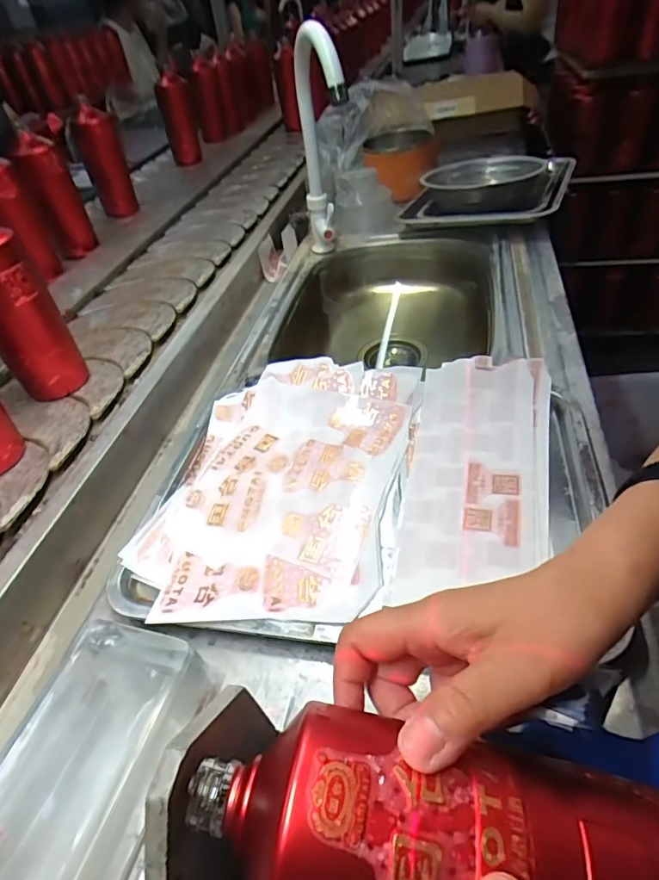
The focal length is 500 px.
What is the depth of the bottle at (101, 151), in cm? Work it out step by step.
Opposite edges: (83, 100), (124, 218)
Actual span ≈ 25.6 cm
Span in the image = √((124 − 83)² + (218 − 100)²) = 125 px
Distance = focal length × actual span ÷ span in the image = 500 × 25.6 ÷ 125 = 102.4 cm
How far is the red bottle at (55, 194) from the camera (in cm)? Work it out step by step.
Opposite edges: (21, 130), (89, 253)
Actual span ≈ 24.7 cm
Span in the image = √((89 − 21)² + (253 − 130)²) = 141 px
Distance = focal length × actual span ÷ span in the image = 500 × 24.7 ÷ 141 = 87.6 cm
